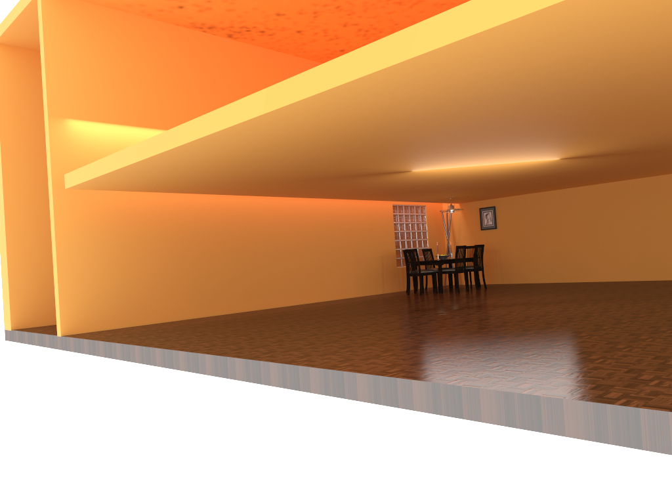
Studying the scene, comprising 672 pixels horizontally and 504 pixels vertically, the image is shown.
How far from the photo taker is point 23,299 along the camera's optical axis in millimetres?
8559

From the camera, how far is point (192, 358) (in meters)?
4.80

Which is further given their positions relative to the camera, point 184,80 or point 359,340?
point 184,80

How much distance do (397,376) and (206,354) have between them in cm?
195

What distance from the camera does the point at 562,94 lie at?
4029 mm

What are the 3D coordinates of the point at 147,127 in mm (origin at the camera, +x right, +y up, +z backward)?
(-2566, 1692, -7916)

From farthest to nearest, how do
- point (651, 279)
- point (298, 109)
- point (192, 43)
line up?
point (651, 279), point (192, 43), point (298, 109)

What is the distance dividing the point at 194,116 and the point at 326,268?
3.36 meters

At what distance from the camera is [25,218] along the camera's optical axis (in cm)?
864

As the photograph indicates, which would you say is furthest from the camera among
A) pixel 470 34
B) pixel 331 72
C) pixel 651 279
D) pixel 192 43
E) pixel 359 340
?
pixel 651 279

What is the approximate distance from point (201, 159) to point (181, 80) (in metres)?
3.37

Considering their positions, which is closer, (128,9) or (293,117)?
(293,117)

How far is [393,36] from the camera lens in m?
3.16

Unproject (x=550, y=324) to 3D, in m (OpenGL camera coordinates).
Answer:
(1.85, -0.63, -5.03)

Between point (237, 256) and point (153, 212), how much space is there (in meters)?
1.48

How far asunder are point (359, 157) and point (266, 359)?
8.56ft

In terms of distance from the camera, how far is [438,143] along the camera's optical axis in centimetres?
548

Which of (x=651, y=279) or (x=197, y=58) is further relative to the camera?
(x=651, y=279)

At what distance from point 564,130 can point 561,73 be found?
1.86 meters

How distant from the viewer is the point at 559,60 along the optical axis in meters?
3.29

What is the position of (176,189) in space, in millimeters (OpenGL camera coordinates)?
(-2006, 790, -7335)

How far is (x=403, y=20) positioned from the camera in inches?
341

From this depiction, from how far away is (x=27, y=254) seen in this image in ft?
28.3
